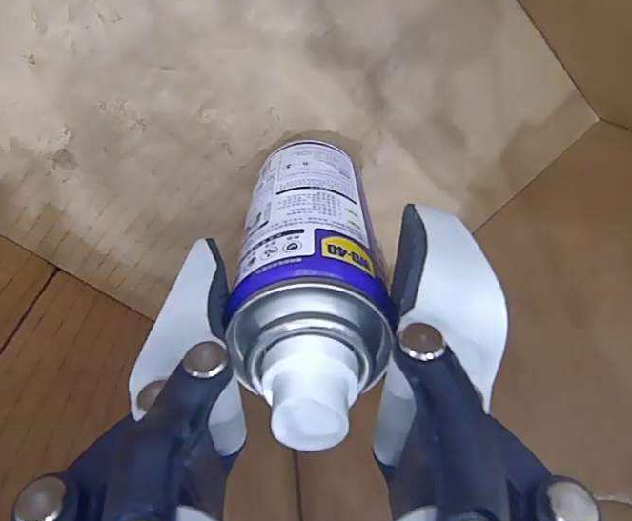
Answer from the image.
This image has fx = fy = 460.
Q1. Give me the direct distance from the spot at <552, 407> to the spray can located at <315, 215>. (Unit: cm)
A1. The distance is about 11.1 cm.

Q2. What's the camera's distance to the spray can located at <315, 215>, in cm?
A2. Roughly 11.9 cm from the viewpoint.

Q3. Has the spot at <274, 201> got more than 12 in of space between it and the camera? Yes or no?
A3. No

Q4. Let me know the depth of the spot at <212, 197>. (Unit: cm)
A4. Somewhere near 20.5 cm.

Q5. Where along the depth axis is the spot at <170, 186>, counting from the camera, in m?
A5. Somewhere near 0.199 m.

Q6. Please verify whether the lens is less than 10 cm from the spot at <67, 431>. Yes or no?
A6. No

